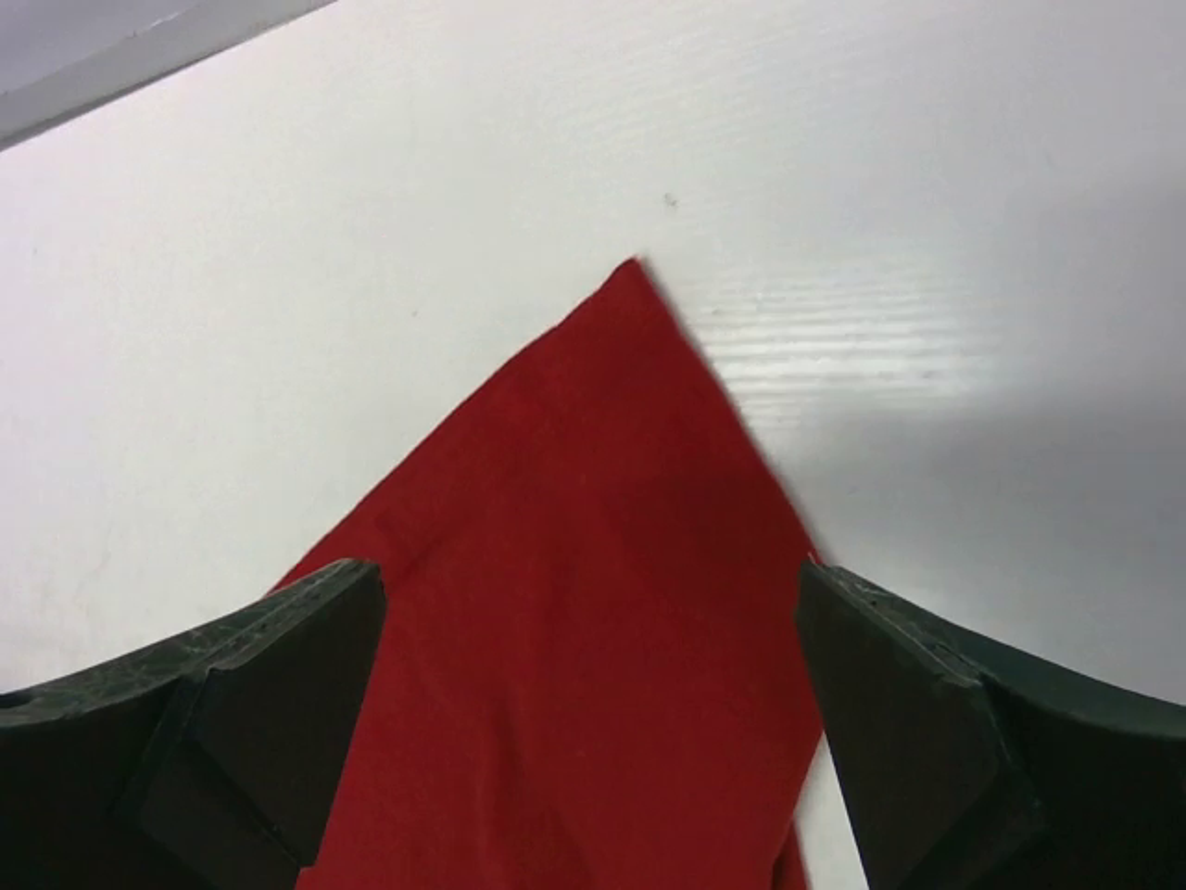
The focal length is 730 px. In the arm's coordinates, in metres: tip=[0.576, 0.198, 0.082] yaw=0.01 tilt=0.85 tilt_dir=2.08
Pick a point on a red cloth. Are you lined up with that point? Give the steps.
Red cloth: pixel (590, 718)
Going straight down, the gripper lands at: (690, 477)
Gap right in the image ≈ -0.032 m
Gap up in the image ≈ -0.082 m
Image right, in the arm's axes = (cos(yaw), sin(yaw)) = (cos(0.01), sin(0.01)) = (1.000, 0.010)
Image up, in the arm's axes = (-sin(yaw), cos(yaw)) = (-0.010, 1.000)
Move = gap right · image right + gap up · image up = -0.032 · (1.000, 0.010) + (-0.082) · (-0.010, 1.000) = (-0.031, -0.082) m
Goal = tip + move = (0.576, 0.198) + (-0.031, -0.082) = (0.545, 0.116) m
Distance to move = √((-0.031)² + (-0.082)²) = 0.088 m
Lined up (within 0.02 m)? 0.088 ≥ 0.02, so no
